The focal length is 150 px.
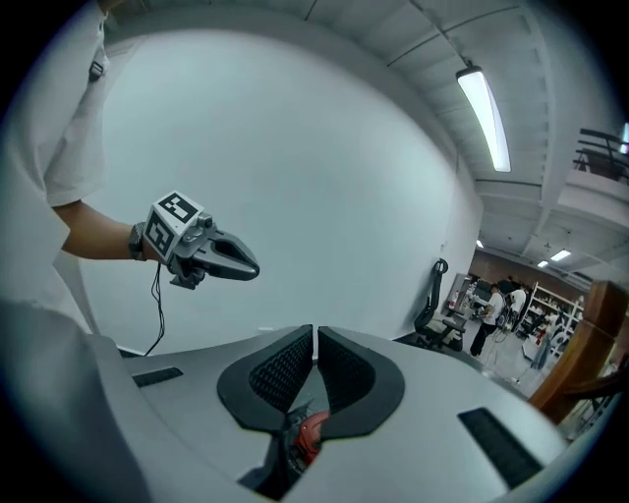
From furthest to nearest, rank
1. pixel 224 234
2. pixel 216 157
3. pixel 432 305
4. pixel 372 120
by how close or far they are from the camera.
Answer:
pixel 432 305 > pixel 372 120 > pixel 216 157 > pixel 224 234

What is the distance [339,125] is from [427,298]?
181.4 centimetres

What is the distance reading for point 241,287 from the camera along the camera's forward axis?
69.9 centimetres

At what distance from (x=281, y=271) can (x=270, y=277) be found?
64mm

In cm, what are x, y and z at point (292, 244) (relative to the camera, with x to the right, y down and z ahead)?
(-12.5, -3.9, 74.6)

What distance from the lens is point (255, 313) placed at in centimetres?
76.4

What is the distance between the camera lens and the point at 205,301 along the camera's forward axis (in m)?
0.638

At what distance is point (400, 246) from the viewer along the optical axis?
1065 millimetres

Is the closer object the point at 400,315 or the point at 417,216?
the point at 417,216

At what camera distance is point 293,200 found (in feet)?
2.266

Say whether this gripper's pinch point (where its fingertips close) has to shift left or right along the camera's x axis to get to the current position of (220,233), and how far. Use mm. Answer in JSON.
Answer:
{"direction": "left", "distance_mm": 164}

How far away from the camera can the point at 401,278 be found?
1.179 meters

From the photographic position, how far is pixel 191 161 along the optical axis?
1.536 ft

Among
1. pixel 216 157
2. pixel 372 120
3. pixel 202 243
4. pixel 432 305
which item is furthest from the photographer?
pixel 432 305

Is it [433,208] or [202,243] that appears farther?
[433,208]

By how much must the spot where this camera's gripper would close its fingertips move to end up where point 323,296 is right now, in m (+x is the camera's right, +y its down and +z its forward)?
(0.049, 0.226, 0.802)

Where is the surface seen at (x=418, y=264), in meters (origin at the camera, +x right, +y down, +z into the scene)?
(0.951, 0.123, 1.240)

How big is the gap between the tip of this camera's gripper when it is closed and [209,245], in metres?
0.198

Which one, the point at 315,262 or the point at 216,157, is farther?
the point at 315,262

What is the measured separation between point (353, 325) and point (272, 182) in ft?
3.743

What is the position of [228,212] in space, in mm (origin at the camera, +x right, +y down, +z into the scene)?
(-395, -174, 594)

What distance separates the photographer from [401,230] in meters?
1.027

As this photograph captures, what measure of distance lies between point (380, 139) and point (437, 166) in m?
0.780

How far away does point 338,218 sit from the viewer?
805 mm

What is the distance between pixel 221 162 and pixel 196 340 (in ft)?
3.191

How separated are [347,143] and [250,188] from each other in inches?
22.45

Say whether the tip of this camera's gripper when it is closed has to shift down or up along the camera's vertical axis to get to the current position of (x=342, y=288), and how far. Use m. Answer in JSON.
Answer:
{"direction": "down", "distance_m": 0.187}
